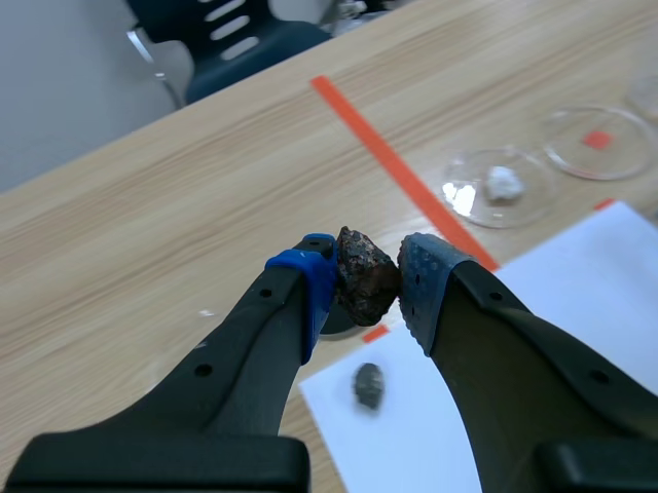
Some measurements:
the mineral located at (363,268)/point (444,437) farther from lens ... Point (444,437).
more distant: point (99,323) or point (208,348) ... Point (99,323).
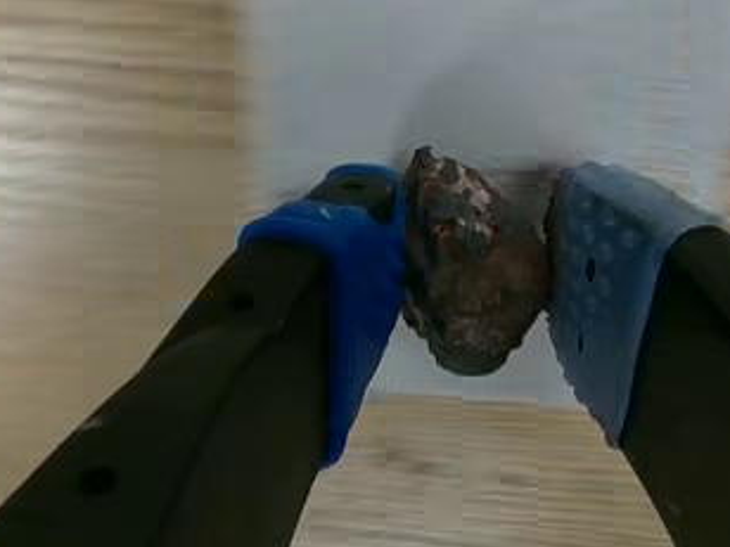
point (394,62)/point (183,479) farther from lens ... Point (394,62).
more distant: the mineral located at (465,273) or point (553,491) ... Point (553,491).
